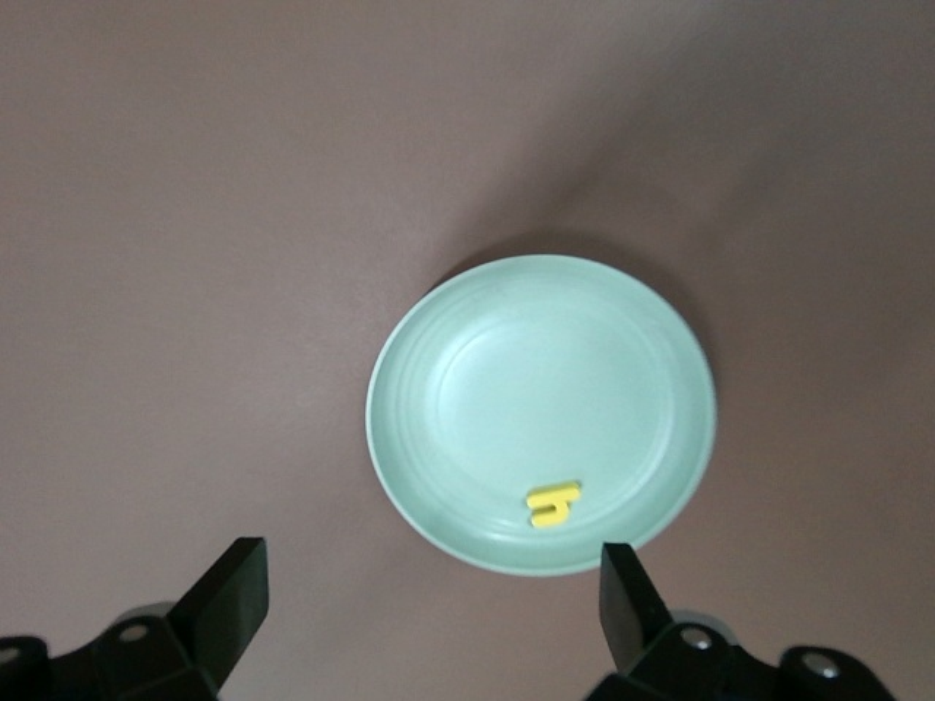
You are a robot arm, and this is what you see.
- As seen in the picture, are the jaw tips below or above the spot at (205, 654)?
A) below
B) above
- B)
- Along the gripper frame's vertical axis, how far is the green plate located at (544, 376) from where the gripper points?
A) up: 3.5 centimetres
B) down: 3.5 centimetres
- A)
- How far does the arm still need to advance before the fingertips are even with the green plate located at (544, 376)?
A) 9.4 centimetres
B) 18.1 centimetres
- B)
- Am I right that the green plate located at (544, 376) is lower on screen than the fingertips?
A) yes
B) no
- B)
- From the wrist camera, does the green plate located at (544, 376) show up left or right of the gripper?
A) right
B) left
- A)
